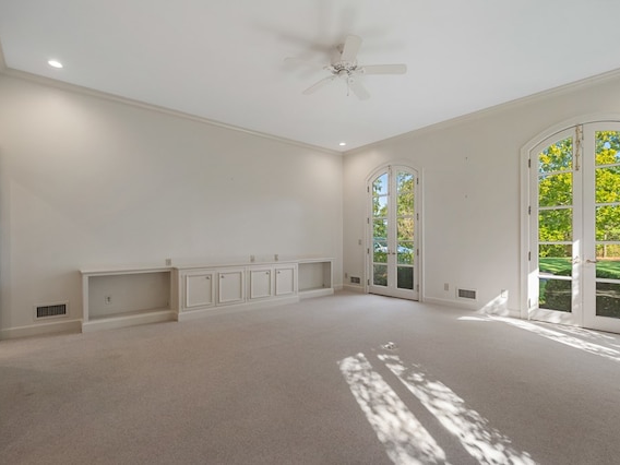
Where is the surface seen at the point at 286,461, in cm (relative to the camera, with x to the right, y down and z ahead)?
(-13, 124, 173)

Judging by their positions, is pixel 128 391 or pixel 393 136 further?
pixel 393 136

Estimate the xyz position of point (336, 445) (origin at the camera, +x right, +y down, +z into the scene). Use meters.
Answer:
(0.16, 1.25, 1.86)

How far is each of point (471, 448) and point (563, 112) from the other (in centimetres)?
456

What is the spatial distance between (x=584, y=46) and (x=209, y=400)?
4938 mm

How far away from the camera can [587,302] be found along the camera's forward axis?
4105 mm

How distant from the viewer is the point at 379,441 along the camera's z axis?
1.90 metres

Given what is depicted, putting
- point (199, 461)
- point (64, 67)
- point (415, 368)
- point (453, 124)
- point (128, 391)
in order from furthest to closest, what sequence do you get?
point (453, 124) > point (64, 67) > point (415, 368) > point (128, 391) > point (199, 461)

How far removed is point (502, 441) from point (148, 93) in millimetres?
5312

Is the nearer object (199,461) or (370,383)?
(199,461)

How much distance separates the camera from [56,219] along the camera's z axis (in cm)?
414

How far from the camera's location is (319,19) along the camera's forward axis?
2960 mm

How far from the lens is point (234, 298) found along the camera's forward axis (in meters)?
5.20

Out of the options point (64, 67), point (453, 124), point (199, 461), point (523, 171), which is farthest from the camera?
point (453, 124)

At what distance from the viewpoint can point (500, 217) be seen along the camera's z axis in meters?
4.93

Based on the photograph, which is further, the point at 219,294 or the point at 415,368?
the point at 219,294

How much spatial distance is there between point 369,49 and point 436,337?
11.1 ft

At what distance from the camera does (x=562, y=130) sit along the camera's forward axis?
4.33 metres

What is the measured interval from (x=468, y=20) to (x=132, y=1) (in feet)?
9.88

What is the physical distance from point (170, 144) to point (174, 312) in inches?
102

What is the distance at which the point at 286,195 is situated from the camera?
21.4 ft

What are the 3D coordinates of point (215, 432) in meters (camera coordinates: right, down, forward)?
(-0.58, 1.24, 1.98)

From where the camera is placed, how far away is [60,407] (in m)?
2.27
